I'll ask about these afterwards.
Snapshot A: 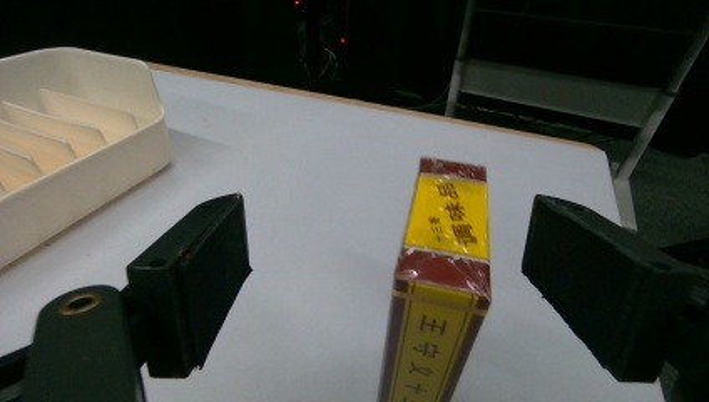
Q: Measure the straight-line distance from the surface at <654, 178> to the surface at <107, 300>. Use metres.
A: About 1.97 m.
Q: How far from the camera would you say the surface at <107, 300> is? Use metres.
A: About 0.06 m.
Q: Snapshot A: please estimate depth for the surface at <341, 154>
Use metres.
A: About 0.37 m.
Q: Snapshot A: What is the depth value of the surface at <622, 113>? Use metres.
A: About 1.43 m.
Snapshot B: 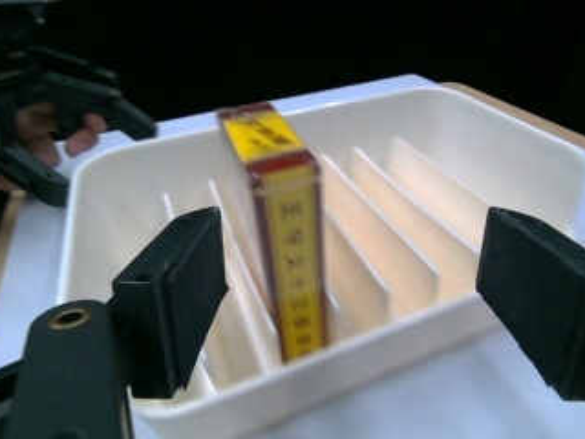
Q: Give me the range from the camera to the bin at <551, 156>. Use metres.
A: About 0.19 m.
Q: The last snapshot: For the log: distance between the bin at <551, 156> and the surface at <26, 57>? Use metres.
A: About 0.33 m.
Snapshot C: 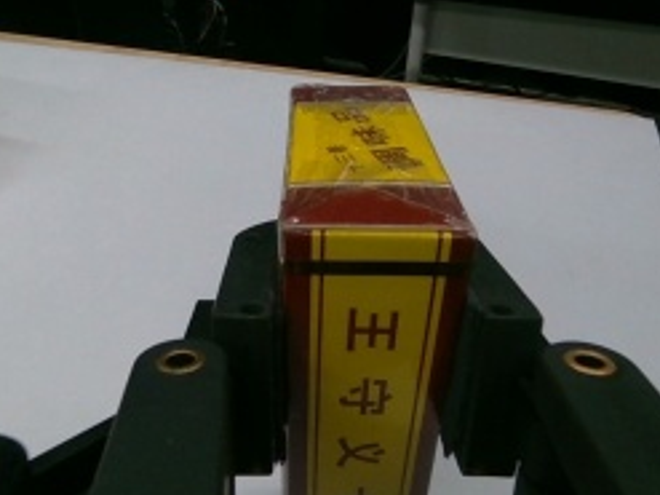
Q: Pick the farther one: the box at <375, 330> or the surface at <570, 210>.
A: The surface at <570, 210>.
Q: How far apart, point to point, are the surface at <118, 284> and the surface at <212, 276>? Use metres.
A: About 0.04 m.
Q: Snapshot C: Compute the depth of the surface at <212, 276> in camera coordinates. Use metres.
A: About 0.26 m.
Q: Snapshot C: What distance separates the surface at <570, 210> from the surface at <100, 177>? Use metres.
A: About 0.25 m.
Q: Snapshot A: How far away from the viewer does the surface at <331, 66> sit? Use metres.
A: About 1.95 m.
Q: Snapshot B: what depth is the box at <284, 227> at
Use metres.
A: About 0.13 m.
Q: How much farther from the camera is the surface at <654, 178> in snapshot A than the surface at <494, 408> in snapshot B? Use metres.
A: 1.34 m.
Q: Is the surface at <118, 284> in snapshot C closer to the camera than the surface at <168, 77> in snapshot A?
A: Yes.
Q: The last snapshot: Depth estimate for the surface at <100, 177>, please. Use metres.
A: About 0.32 m.
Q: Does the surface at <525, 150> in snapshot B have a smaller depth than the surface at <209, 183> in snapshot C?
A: Yes.
